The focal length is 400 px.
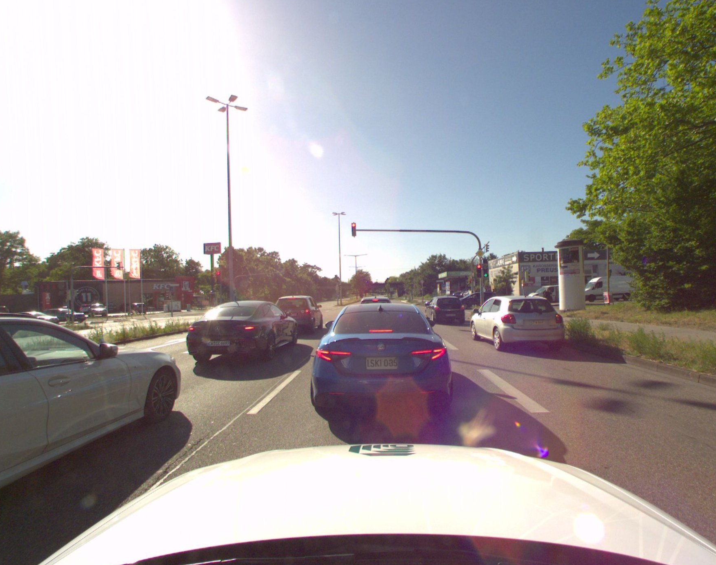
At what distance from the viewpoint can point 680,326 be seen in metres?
12.2

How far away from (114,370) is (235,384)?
9.61 feet

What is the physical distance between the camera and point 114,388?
4173 millimetres

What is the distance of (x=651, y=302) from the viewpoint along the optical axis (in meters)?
14.9

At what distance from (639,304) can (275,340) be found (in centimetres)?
1489

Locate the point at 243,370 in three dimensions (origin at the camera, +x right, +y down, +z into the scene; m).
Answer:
(-2.37, 1.83, 8.40)

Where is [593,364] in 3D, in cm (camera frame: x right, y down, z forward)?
(510, 174, 825)

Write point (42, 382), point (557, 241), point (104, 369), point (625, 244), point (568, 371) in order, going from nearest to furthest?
point (42, 382) < point (104, 369) < point (568, 371) < point (625, 244) < point (557, 241)

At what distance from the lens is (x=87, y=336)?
4.18 m

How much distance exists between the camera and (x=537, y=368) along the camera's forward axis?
7.86m

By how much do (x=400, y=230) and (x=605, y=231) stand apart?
11337 millimetres

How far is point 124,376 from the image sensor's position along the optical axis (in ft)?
14.2

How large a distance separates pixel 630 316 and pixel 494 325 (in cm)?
836

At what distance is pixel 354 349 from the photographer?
4.67 meters

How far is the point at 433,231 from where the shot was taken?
24.7 meters

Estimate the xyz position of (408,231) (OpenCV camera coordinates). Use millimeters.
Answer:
(3258, -3152, 24757)

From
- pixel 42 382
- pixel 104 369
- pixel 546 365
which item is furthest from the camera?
pixel 546 365

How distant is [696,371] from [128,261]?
2411 inches

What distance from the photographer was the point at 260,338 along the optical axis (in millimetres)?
8916

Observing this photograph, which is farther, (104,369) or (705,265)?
(705,265)

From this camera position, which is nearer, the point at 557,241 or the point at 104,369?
the point at 104,369

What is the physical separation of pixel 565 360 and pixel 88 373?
901cm

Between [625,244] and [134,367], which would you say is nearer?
[134,367]
